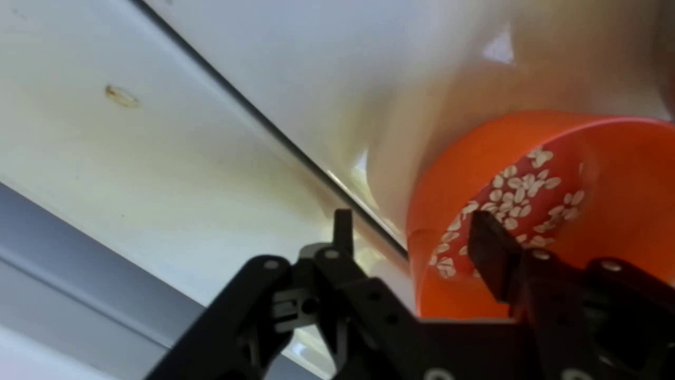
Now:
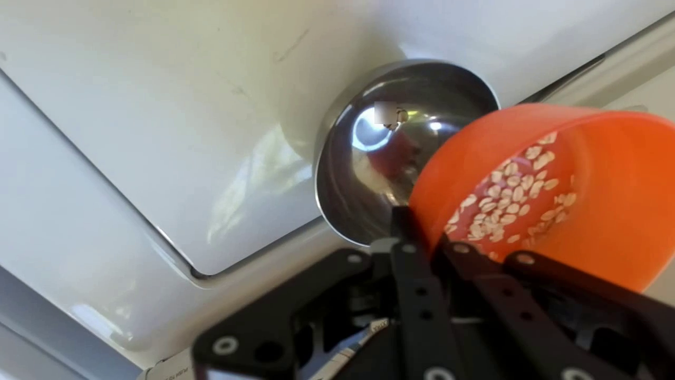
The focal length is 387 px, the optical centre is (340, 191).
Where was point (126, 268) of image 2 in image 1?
hidden
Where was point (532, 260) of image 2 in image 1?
on the gripper
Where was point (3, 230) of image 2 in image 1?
[200, 261]
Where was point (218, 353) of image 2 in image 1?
on the gripper
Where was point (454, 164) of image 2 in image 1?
moved
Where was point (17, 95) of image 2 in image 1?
[192, 61]
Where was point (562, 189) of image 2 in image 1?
moved
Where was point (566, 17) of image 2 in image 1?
out of view
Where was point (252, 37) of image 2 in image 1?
out of view
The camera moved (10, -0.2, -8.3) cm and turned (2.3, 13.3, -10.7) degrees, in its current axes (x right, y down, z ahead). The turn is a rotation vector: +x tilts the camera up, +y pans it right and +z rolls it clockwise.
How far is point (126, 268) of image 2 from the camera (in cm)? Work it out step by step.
In image 1: hidden, so can't triangulate
Estimated depth ≈ 27.6 cm
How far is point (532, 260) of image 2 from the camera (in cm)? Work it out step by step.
In image 1: it moves with the camera, so can't triangulate
Estimated depth ≈ 12.0 cm
